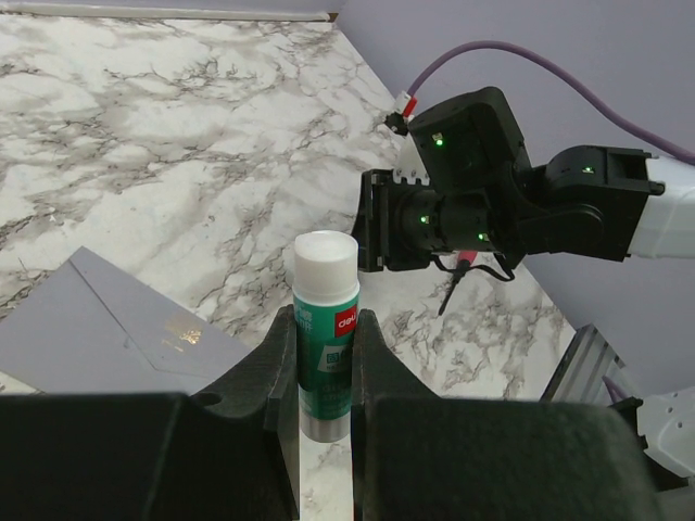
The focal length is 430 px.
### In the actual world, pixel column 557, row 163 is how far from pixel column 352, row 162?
Around 34.8 cm.

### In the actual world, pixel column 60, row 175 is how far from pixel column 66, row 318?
Around 14.1 cm.

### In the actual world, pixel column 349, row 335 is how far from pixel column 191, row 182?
Around 38.6 cm.

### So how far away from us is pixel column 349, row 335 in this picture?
It's about 12.7 cm away.

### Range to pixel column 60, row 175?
Its depth is about 38.4 cm.

